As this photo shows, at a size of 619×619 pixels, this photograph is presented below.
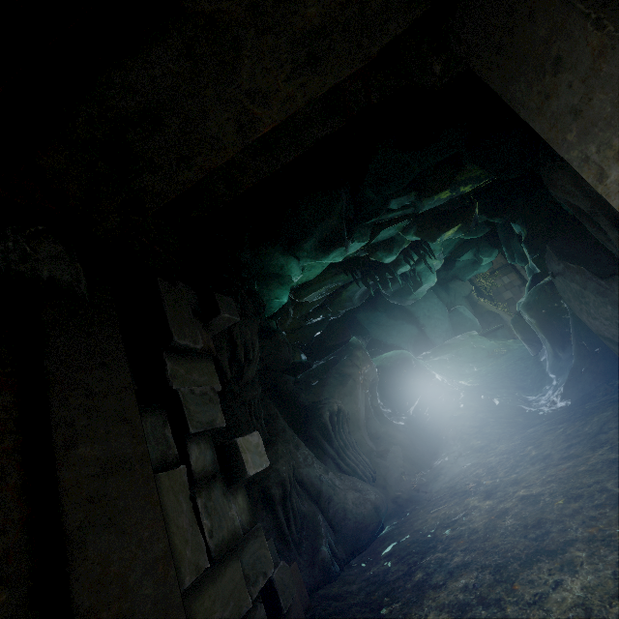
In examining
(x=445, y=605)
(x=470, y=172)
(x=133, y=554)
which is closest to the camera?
(x=133, y=554)

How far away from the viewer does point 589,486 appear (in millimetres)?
3467

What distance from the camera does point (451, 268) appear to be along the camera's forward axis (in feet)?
86.2

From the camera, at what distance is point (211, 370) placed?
9.68 feet

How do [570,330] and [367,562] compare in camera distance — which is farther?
[570,330]

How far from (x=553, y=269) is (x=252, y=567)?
5.90 m

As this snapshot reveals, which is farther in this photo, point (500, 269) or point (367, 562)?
point (500, 269)

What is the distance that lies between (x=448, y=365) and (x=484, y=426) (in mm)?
12338

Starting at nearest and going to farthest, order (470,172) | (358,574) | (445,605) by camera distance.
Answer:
1. (445,605)
2. (358,574)
3. (470,172)

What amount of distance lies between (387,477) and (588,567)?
221 inches

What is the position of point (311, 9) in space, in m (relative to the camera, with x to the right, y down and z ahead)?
(0.01, -1.23, 1.27)

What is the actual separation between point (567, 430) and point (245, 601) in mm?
6016

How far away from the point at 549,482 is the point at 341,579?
3.11 meters

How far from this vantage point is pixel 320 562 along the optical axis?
13.9ft

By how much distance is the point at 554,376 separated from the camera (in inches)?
398

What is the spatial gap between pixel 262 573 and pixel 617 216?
17.2 feet

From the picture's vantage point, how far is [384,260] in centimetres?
1675

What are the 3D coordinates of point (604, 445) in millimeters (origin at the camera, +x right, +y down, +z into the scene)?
(4035, 1856, 4227)

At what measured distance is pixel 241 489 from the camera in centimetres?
268

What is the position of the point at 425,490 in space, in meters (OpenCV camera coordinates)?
(2.60, 4.08, 6.96)

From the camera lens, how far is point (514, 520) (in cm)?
361

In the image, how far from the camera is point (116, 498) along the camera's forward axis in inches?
55.1

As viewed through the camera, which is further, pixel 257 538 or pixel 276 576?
pixel 276 576
